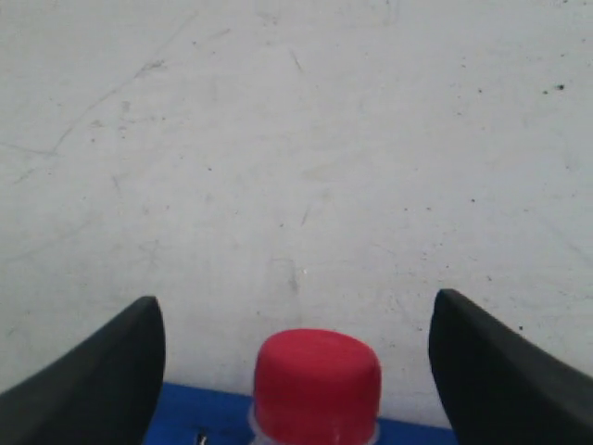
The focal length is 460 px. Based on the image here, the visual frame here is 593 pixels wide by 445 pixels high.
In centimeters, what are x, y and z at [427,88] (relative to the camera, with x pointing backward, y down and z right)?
(-16.3, -4.1, 4.7)

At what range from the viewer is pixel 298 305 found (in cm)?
17.3

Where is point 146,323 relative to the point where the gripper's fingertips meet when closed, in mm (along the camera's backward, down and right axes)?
(20, -6, -32)

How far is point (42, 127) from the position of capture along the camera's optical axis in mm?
202

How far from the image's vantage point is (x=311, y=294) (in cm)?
17.2

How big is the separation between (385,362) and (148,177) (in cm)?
11.8

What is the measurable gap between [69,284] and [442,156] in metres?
0.162

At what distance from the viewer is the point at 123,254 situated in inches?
7.54

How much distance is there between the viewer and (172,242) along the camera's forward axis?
0.611 ft

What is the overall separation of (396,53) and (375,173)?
0.144ft

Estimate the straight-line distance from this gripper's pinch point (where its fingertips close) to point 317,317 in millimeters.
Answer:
53

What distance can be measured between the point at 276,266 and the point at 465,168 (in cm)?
7.7

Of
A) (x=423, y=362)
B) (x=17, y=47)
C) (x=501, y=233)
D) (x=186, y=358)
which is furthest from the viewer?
(x=17, y=47)

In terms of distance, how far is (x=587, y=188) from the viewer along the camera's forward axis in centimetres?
15.0

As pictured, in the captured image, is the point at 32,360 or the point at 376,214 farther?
the point at 32,360

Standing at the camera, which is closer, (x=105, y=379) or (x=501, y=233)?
(x=105, y=379)

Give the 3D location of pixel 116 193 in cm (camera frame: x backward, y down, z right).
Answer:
(-19.3, -0.4, -7.5)

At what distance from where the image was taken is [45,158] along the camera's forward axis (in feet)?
0.661

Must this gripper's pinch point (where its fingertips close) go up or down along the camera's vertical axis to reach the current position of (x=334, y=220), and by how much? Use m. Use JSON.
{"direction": "up", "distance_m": 0.026}

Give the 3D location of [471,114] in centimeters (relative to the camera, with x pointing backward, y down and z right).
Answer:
(-15.9, -3.1, 6.1)

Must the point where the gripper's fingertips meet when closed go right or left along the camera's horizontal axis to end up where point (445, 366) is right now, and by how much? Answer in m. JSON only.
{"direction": "right", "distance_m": 0.033}

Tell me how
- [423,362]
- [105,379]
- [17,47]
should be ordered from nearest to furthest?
1. [105,379]
2. [423,362]
3. [17,47]

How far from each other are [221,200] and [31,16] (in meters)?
0.123

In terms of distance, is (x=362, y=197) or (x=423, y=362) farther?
(x=362, y=197)

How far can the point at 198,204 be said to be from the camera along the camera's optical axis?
7.23 inches

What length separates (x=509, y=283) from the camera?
0.155 meters

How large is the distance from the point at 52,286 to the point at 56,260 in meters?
0.012
